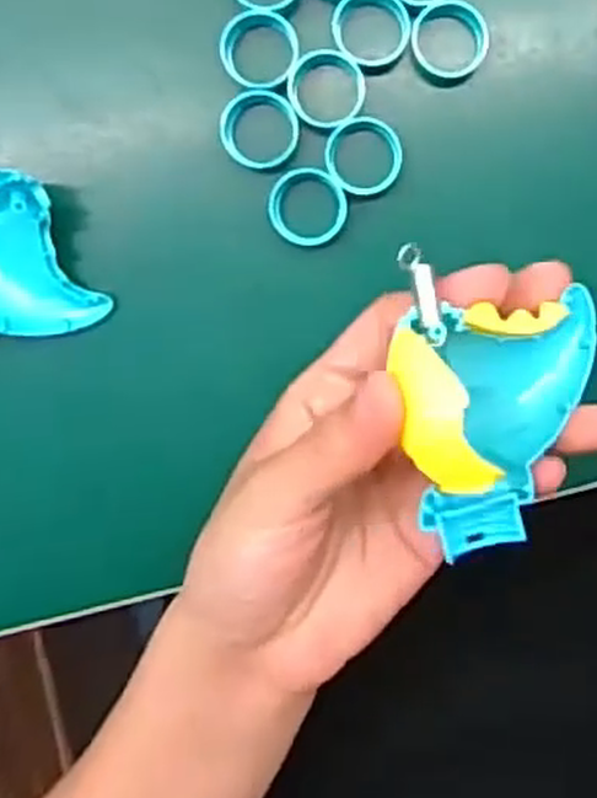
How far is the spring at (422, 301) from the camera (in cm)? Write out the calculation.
Endpoints: (407, 244), (438, 345)
Actual size: about 2.9 cm
Apparent size = sqrt((438 - 407)^2 + (345 - 244)^2) = 106 px
Focal length: about 930 px
Depth = focal length * actual size / apparent size = 930 * 2.9 / 106 = 25.4 cm
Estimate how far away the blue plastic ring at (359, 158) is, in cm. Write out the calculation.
Endpoints: (363, 115), (363, 200)
Actual size: about 2.9 cm
Apparent size = 200 - 115 = 85 px
Depth = focal length * actual size / apparent size = 930 * 2.9 / 85 = 31.7 cm
